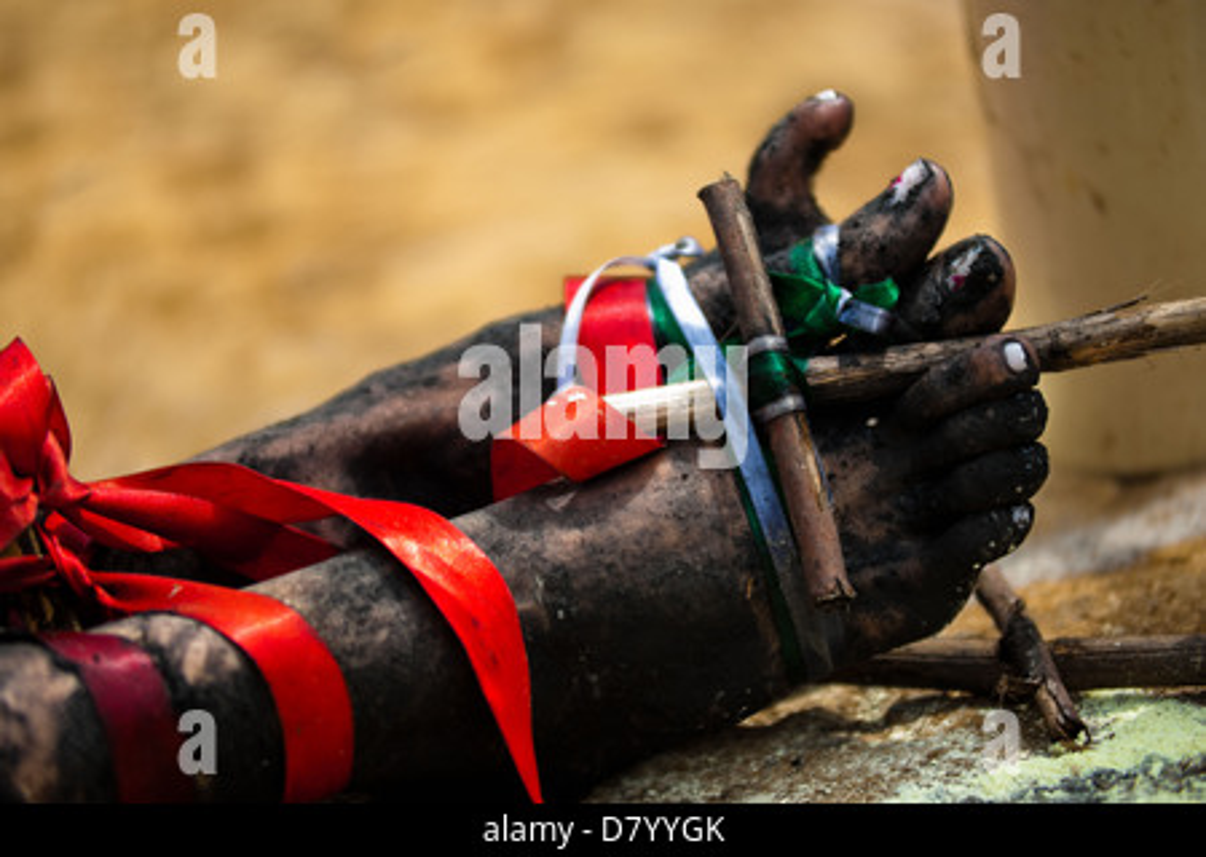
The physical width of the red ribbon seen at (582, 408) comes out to 2.6 cm.
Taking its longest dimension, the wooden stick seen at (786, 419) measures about 10.0 cm.
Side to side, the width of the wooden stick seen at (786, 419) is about 1.1 cm.
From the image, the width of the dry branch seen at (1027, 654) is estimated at 1.0 cm.
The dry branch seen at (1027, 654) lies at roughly 49.8 cm from the camera.
